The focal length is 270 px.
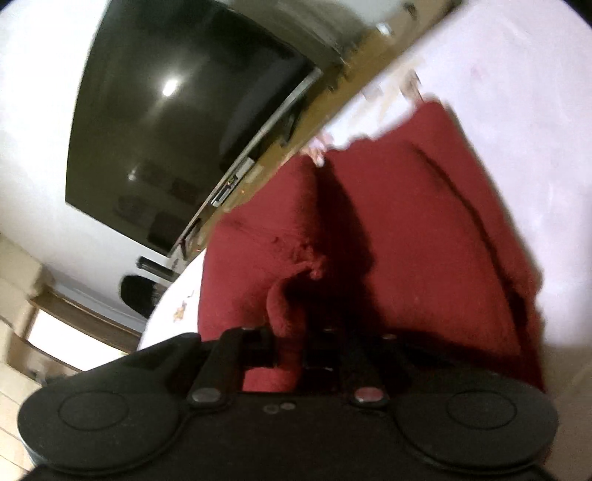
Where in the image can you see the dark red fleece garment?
[407,229]

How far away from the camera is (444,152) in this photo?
0.147m

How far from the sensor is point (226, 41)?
592 millimetres

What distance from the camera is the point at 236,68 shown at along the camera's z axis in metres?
0.662

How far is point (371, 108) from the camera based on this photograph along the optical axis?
0.886 ft

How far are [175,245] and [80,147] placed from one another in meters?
0.706

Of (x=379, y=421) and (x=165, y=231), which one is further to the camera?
(x=165, y=231)

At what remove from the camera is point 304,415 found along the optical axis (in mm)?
50

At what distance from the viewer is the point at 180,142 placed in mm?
873

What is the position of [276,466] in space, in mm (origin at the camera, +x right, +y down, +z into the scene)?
(-2, 37, 36)

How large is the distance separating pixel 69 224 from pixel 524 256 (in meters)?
2.435

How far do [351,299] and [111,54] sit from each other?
994 mm

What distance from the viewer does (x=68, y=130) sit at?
1048 millimetres

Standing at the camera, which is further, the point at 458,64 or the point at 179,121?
the point at 179,121

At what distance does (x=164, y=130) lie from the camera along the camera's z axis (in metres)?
0.827

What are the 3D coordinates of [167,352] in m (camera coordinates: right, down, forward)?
(-0.038, 0.032, 0.075)

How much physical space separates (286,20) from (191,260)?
3.311 feet

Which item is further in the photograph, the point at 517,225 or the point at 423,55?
the point at 423,55
